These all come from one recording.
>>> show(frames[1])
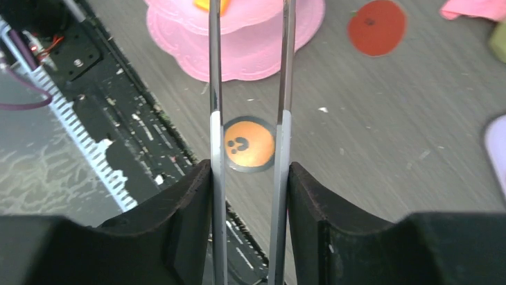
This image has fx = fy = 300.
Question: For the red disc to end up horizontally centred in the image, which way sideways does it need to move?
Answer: Left.

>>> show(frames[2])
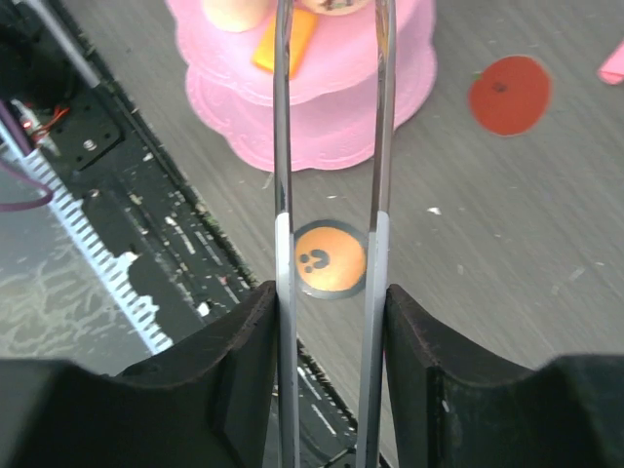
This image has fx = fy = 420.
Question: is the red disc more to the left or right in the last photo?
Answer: Right.

